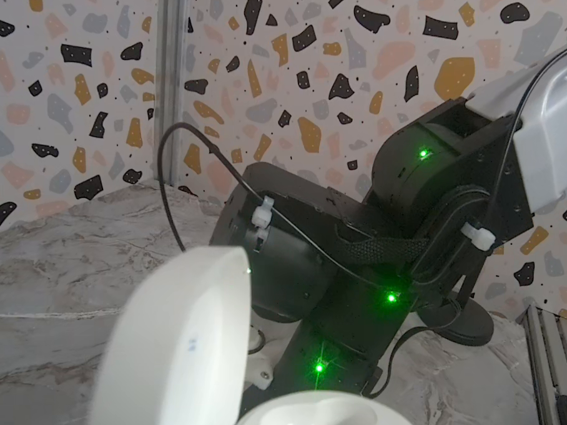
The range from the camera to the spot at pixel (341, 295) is 23.4 centimeters.
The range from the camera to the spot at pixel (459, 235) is 20.3 centimeters.
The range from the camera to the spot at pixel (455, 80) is 64.4 centimeters.
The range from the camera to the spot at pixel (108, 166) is 77.1 centimeters.
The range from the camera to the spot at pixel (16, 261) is 54.3 centimeters.
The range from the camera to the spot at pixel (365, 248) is 21.9 centimeters.
